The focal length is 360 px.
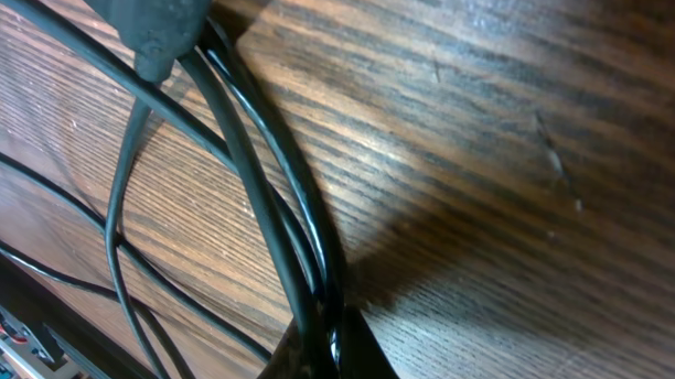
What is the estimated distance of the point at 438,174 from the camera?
6.8 cm

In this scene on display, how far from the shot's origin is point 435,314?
88 millimetres

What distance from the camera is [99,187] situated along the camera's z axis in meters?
0.149

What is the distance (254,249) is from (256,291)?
0.022 meters

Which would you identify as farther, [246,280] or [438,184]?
[246,280]

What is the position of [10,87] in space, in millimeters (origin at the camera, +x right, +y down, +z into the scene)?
(-130, -41, 142)

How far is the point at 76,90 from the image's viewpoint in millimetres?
118

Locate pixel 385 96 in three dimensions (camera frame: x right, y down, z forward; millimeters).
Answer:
(9, -17, 65)

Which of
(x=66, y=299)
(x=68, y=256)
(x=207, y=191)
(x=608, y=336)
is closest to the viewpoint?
(x=608, y=336)

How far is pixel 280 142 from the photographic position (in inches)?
3.16

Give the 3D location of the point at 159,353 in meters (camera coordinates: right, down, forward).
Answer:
(-0.116, 0.107, 0.231)

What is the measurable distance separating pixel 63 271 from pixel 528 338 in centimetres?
29.8

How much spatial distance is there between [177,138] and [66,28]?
36 mm

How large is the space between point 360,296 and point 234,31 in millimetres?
73

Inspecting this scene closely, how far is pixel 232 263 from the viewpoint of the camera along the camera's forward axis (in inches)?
4.94

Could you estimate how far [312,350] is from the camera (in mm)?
68

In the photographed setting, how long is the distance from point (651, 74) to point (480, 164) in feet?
0.083

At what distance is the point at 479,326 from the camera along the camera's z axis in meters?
0.082

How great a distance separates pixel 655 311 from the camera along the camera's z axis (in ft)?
0.198

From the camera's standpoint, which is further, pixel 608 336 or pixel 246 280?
pixel 246 280

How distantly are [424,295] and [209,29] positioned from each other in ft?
0.252

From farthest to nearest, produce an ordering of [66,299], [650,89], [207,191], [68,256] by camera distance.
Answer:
[66,299], [68,256], [207,191], [650,89]

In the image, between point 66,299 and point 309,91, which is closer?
point 309,91
